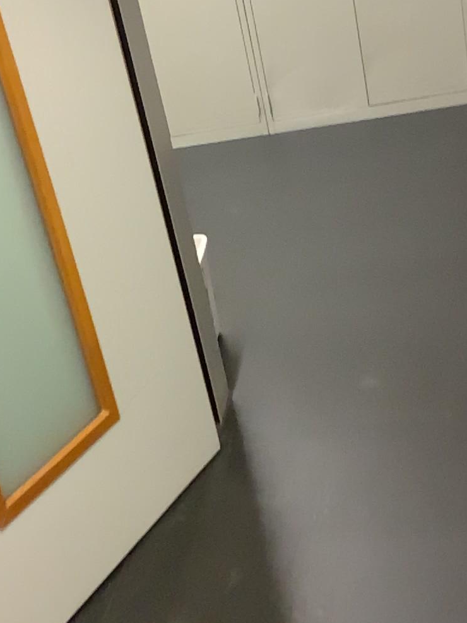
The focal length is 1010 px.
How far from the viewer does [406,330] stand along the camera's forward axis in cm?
287

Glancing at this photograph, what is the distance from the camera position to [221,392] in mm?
2740

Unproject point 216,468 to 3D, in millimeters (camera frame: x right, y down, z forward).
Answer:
(-41, 379, 2459)

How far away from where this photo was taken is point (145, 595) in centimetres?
210

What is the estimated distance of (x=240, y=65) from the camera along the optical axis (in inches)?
186

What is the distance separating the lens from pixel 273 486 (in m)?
2.35

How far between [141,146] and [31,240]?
40 centimetres

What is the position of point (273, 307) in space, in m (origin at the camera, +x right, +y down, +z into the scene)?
(0.13, -0.01, 3.19)

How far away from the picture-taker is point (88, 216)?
2048 mm

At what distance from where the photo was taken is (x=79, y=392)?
2097 millimetres

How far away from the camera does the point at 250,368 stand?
287cm

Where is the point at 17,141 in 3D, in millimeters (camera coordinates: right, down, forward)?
(-407, -321, 1881)

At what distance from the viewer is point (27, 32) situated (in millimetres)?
1853

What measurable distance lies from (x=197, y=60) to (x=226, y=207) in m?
1.05
